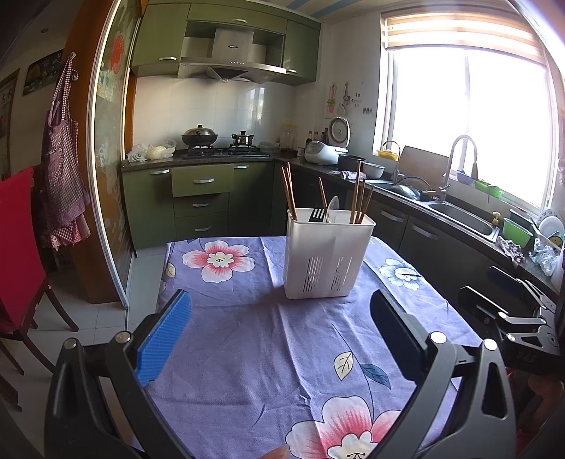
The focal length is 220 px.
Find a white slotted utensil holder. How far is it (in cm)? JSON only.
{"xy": [326, 256], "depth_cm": 35.1}
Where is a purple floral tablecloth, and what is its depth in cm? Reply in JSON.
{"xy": [248, 335], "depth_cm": 30.5}
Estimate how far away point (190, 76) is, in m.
1.57
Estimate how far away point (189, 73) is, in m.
1.44
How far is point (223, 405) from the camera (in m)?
0.20
